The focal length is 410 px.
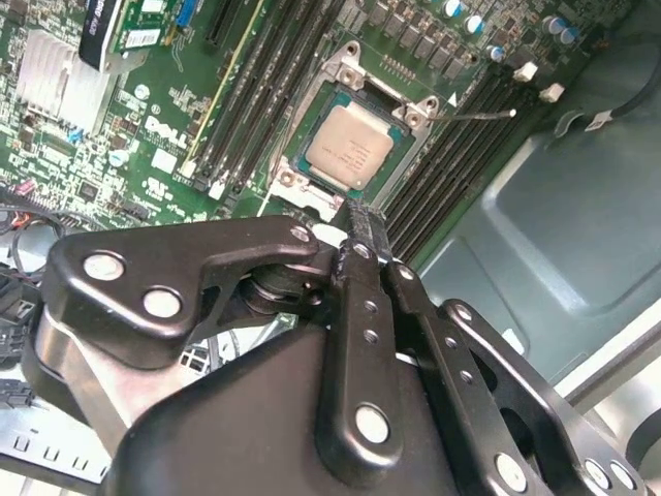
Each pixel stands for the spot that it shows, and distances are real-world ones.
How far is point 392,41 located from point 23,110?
0.734 ft

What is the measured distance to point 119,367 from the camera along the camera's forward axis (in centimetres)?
6.4

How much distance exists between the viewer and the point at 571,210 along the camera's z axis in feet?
0.65

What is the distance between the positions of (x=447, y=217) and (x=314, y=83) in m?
0.12

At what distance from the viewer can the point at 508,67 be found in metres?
0.22

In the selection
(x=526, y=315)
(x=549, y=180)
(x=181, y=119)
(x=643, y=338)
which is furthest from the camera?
(x=181, y=119)

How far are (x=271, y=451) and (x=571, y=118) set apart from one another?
243 millimetres

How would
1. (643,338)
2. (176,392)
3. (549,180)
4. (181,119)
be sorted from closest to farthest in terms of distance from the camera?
(176,392)
(643,338)
(549,180)
(181,119)

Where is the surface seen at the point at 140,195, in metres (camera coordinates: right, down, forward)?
(-0.125, -0.033, 0.271)

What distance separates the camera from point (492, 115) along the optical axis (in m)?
0.24

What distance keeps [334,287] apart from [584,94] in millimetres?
211

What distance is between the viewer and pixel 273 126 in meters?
0.25

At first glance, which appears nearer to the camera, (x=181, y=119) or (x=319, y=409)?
(x=319, y=409)

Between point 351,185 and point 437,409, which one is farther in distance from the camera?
point 351,185

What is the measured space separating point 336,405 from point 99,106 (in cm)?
24.0

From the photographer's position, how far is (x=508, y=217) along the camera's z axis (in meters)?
0.24

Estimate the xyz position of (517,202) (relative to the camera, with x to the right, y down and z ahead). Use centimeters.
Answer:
(11.2, -2.6, 24.0)

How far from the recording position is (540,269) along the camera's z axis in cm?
19.7

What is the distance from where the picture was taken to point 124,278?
0.223ft

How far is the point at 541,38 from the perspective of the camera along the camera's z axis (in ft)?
0.75

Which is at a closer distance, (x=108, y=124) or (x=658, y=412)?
(x=108, y=124)

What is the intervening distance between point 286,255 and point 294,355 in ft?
0.11

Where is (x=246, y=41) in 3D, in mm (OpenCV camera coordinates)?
(-42, -103, 206)
